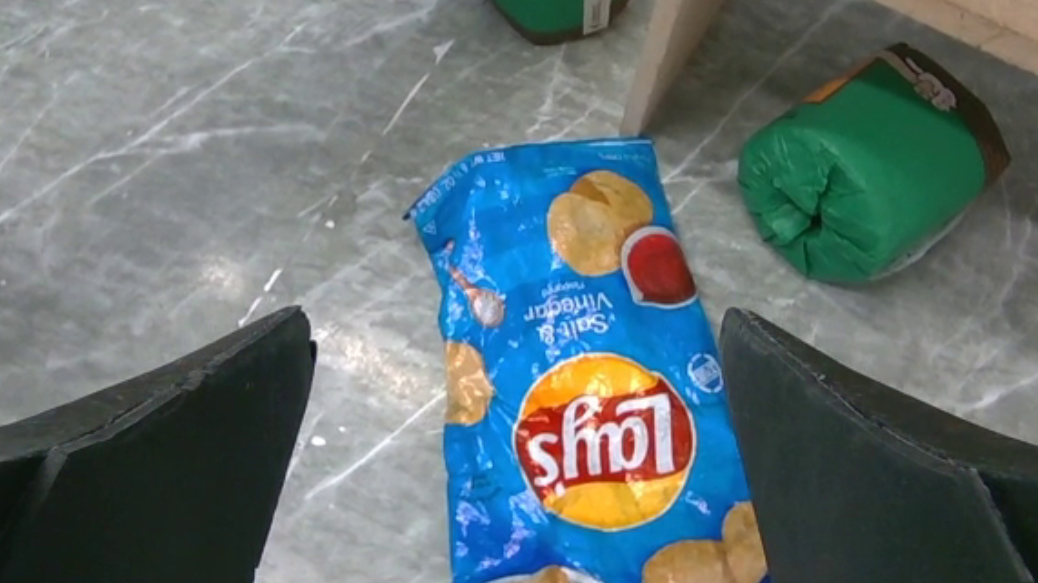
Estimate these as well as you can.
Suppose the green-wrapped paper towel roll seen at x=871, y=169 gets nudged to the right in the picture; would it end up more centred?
no
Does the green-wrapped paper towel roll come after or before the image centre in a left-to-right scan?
after
